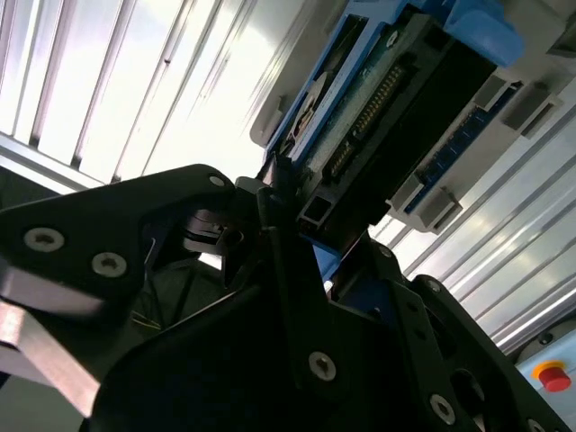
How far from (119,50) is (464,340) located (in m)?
0.320

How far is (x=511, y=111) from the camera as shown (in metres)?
0.299

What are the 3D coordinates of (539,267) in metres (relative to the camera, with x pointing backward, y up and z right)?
(-0.397, -0.060, 0.285)

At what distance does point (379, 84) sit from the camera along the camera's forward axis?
0.100 metres

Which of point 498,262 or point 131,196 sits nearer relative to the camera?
point 131,196

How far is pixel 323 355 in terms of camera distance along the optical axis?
2.63 inches

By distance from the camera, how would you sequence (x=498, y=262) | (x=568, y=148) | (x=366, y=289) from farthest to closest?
(x=498, y=262) > (x=568, y=148) > (x=366, y=289)

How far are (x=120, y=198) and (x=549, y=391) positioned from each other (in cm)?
51.7

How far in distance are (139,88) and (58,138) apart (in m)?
0.097

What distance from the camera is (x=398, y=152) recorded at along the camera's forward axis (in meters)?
0.101

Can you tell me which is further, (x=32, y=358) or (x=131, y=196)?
(x=131, y=196)

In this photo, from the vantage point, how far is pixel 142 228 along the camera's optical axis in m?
0.082

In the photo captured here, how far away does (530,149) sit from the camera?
32.7 centimetres

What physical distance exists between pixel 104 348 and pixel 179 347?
0.013 meters

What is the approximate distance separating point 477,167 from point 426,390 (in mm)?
309

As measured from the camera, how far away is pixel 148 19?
281 mm

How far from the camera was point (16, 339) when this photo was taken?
6.6 cm

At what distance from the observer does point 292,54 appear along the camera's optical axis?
0.934 feet

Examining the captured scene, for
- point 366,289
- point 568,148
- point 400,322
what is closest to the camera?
point 400,322

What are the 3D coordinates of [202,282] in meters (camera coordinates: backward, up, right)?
(-1.439, -0.273, -0.336)

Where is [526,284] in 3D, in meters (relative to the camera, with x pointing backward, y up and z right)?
(-0.409, -0.082, 0.278)

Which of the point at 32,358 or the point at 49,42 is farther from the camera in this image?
the point at 49,42
